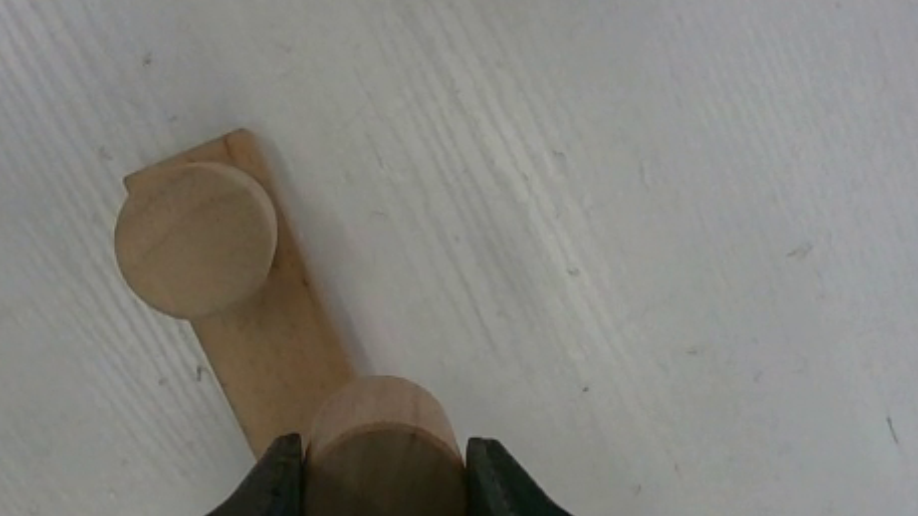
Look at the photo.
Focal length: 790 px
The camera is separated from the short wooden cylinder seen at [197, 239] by 15 centimeters.
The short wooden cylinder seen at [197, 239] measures 3 centimeters across.
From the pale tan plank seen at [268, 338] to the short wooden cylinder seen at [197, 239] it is 4 centimeters.
